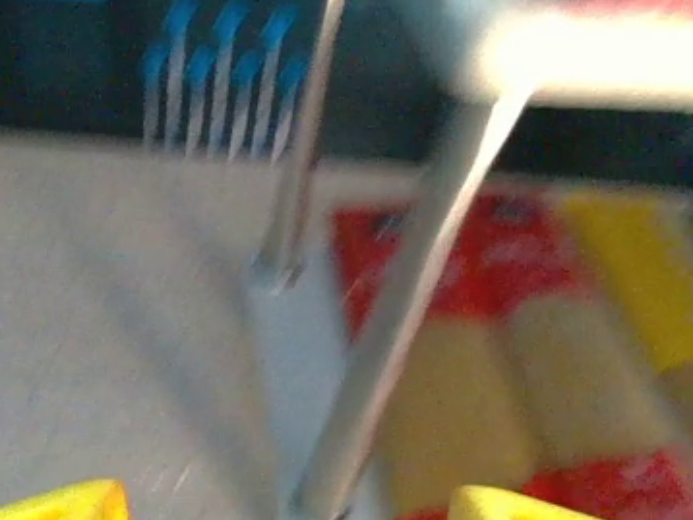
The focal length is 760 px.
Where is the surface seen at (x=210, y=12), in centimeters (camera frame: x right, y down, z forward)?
(-10.1, -18.4, 54.9)

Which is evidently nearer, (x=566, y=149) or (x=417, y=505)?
(x=417, y=505)

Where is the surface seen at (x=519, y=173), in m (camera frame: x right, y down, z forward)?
(0.155, -0.079, 0.697)

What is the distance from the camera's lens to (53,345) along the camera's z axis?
18.87 inches

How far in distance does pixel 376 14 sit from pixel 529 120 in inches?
6.76

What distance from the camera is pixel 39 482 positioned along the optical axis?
41.8 centimetres

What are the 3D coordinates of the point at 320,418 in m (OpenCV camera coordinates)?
(-0.015, 0.086, 0.413)

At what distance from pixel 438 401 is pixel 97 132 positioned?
14.85 inches

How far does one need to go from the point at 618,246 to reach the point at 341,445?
0.29 metres

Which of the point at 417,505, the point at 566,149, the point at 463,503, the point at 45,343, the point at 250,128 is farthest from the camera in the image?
the point at 566,149

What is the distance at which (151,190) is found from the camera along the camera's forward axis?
1.948 ft

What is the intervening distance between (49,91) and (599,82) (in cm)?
50.7

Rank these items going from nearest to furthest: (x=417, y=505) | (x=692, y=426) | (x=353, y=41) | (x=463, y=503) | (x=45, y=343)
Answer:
(x=463, y=503) < (x=417, y=505) < (x=692, y=426) < (x=45, y=343) < (x=353, y=41)

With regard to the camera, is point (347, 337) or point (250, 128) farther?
point (250, 128)

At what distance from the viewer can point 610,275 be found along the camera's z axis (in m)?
0.52

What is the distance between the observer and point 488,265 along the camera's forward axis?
1.586ft

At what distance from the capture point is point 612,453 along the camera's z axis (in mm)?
399

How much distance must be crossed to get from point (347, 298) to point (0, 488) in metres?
0.23

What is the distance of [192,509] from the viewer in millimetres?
428

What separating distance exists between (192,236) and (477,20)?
1.411 ft

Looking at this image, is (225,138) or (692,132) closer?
(225,138)

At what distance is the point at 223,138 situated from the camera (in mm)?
632

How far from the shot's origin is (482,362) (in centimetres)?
42.9
